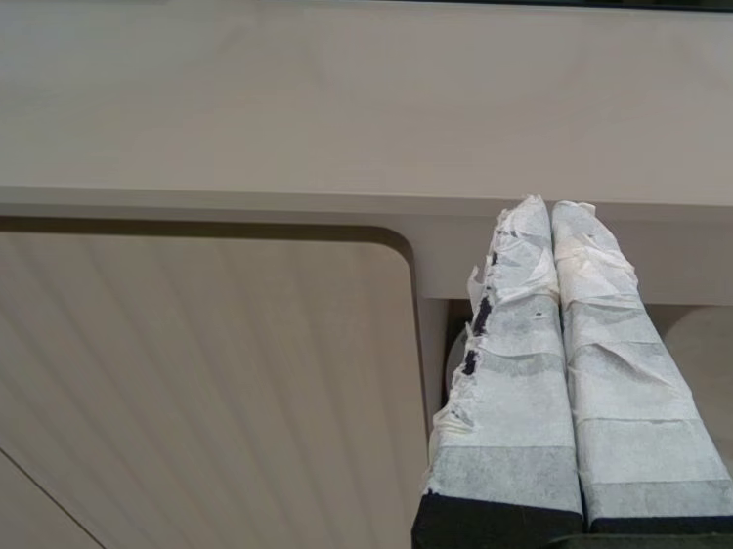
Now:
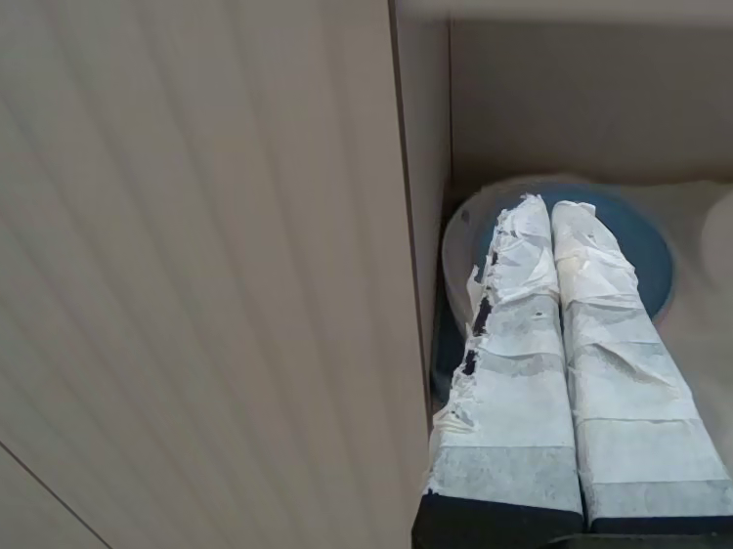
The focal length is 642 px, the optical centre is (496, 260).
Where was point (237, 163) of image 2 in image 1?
[301, 382]
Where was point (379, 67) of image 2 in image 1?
[404, 336]
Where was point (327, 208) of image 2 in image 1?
[364, 406]
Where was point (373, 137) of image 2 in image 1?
[399, 370]
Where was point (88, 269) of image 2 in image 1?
[183, 437]
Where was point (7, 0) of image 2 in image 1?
[156, 304]
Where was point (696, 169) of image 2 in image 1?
hidden
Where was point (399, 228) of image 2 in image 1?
[415, 416]
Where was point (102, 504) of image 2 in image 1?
out of view
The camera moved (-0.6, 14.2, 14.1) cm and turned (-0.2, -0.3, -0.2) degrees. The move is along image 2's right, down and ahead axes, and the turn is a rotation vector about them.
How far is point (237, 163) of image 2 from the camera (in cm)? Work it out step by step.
In image 1: (301, 382)
Lens distortion: small
Without the rotation = (301, 382) rotated by (0.2, 0.3, 0.2) degrees = (304, 379)
Disparity in y = 379 - 163 = 216 px
Pixels from centre = 379 - 260 = 119 px
Depth = (focal length * move down - pixels from centre * move ahead) / disparity = (642 * 14.2 - 119 * 14.1) / 216 = (9116.4 - 1677.9) / 216 = 7438.5 / 216 = 34.4 cm
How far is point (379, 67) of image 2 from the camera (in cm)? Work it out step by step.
In image 1: (404, 336)
Lens distortion: small
Without the rotation = (404, 336) rotated by (0.2, 0.3, 0.2) degrees = (407, 333)
Disparity in y = 333 - 67 = 266 px
Pixels from centre = 333 - 260 = 73 px
Depth = (focal length * move down - pixels from centre * move ahead) / disparity = (642 * 14.2 - 73 * 14.1) / 266 = (9116.4 - 1029.3) / 266 = 8087.1 / 266 = 30.4 cm
